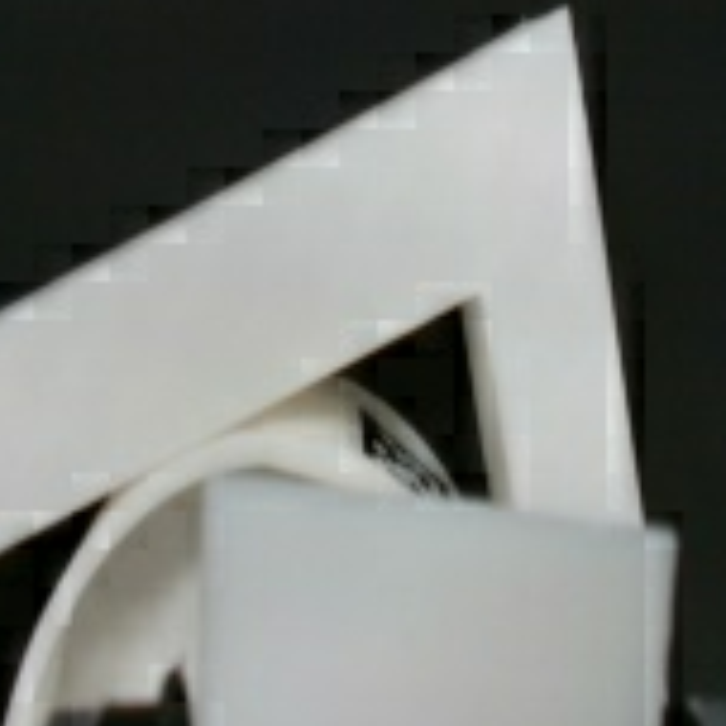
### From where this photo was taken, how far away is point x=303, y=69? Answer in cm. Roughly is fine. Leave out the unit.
14

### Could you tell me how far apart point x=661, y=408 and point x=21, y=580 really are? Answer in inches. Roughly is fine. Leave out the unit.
5

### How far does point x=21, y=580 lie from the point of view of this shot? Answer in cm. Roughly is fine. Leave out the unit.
15

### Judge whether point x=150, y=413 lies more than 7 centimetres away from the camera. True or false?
true

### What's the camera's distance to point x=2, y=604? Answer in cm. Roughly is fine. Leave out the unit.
15

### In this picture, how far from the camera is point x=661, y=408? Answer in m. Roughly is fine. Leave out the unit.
0.15

